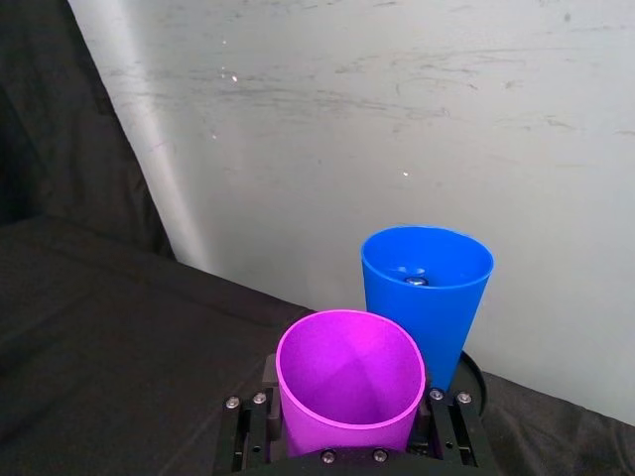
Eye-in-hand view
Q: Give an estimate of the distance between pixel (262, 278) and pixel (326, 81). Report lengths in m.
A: 0.522 m
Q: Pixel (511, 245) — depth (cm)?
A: 58.1 cm
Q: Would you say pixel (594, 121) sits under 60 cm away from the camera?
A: Yes
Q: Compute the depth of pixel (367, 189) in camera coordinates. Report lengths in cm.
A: 66.4 cm
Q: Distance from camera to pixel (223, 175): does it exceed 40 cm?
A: Yes
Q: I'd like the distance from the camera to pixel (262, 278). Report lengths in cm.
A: 96.9 cm
